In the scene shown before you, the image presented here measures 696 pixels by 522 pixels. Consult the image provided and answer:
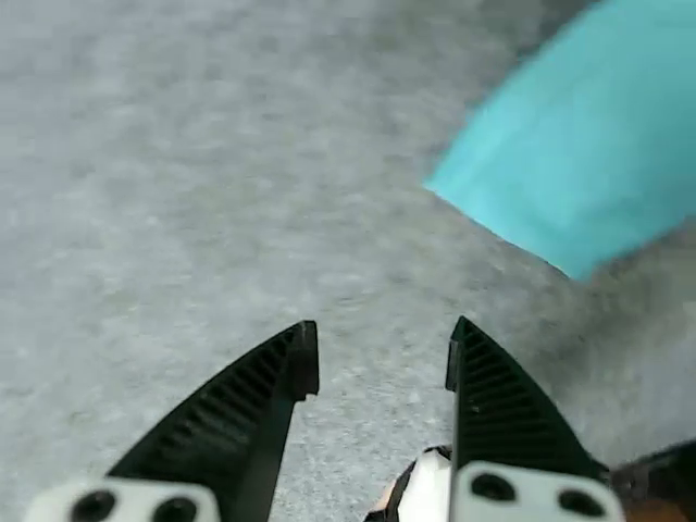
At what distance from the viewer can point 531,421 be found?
9.1cm

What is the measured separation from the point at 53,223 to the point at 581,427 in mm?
283

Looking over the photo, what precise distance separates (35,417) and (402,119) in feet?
0.79

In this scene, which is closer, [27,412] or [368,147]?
[368,147]

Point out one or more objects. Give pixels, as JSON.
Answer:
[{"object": "teal shirt", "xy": [575, 162]}]

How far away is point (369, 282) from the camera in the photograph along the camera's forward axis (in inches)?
8.99

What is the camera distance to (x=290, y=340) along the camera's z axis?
0.421 feet

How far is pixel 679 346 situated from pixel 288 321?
19.6cm

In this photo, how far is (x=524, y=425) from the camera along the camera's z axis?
90mm

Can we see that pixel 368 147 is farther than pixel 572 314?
No

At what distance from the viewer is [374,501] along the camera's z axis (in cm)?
29.3

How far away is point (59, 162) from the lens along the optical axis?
20.4cm

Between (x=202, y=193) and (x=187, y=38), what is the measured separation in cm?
5.9

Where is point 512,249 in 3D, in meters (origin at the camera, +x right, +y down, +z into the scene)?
(0.080, -0.003, 0.224)

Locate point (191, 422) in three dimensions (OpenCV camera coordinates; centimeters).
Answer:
(-2.7, 3.1, 9.3)

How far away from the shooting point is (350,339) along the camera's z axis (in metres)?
0.24

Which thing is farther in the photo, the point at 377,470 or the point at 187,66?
the point at 377,470

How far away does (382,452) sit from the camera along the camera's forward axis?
0.906ft
